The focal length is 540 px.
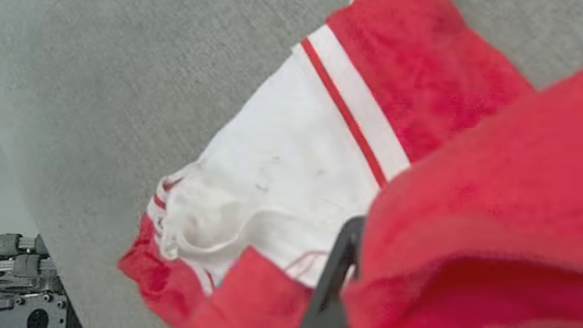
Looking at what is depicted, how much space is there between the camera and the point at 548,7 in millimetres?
209

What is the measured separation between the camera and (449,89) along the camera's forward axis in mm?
200

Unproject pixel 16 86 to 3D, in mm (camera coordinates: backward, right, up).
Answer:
(-351, -163, 45)

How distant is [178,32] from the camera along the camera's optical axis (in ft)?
0.96

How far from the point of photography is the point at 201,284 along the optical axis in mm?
226

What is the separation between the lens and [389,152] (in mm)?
199

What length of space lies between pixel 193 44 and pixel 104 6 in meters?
0.07

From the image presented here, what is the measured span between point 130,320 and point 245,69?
0.13 meters

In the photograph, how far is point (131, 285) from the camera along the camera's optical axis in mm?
268

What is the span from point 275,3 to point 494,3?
0.346ft

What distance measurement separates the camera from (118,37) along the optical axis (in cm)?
31.5

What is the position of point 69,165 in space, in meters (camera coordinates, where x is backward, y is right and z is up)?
(-0.310, -0.118, -0.002)

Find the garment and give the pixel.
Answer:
[555,250]

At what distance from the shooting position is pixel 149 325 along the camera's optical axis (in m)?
0.26
